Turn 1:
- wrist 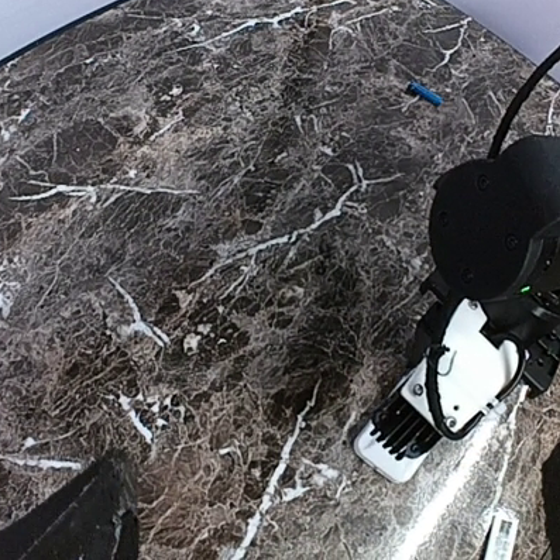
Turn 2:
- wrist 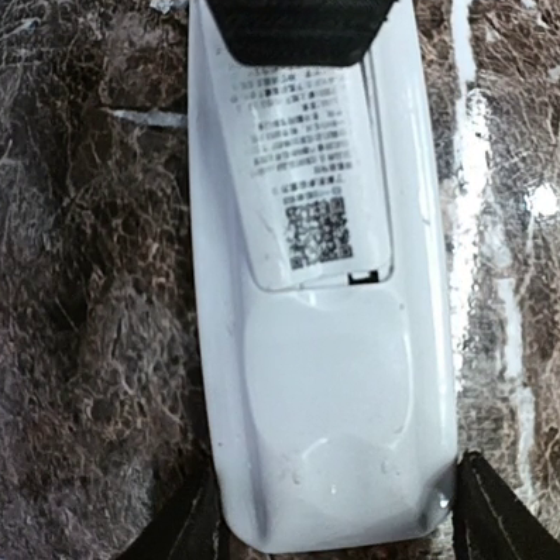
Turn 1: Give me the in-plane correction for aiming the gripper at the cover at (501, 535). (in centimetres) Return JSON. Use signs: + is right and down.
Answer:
{"right_cm": 12.9, "down_cm": 25.7}
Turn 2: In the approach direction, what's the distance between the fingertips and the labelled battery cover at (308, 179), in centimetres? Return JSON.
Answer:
{"answer_cm": 1.4}
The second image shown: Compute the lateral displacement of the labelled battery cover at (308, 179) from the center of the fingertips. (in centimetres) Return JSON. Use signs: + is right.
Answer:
{"right_cm": -0.6}
